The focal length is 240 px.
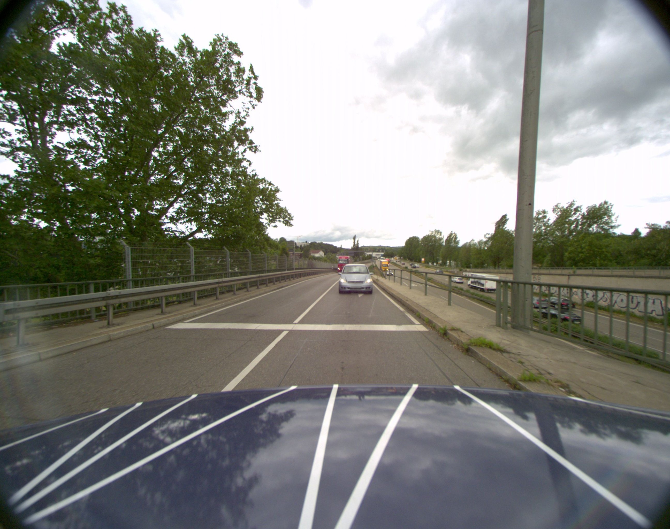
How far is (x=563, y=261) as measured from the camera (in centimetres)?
5721

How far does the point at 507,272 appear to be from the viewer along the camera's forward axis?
2103 inches

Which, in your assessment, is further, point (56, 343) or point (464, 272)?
point (464, 272)

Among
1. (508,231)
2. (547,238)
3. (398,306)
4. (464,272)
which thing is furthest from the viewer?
(464,272)

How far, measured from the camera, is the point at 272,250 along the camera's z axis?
24.5 m

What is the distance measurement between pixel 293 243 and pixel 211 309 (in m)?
15.5

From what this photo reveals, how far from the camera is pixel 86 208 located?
6922 mm

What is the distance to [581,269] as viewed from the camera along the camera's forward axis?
140 feet

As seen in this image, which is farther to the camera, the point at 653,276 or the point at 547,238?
the point at 547,238

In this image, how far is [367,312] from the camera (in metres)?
7.86

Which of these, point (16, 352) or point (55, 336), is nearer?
point (16, 352)

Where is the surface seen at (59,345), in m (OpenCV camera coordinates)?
(-5.39, 1.52, 4.57)

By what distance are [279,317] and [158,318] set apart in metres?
3.30

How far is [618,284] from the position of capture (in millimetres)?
30648

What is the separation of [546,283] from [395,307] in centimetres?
4903

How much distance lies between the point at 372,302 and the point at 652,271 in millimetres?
47436

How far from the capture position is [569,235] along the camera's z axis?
57.0 metres

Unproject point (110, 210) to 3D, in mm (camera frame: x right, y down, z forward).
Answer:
(-8220, -2051, 8569)

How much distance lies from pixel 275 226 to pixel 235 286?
939 centimetres

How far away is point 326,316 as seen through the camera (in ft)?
24.7

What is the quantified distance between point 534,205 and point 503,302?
2.00 metres

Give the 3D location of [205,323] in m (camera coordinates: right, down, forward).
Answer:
(-3.78, 1.61, 6.77)

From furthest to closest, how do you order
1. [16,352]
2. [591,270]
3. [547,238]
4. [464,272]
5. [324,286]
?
[464,272], [547,238], [591,270], [324,286], [16,352]
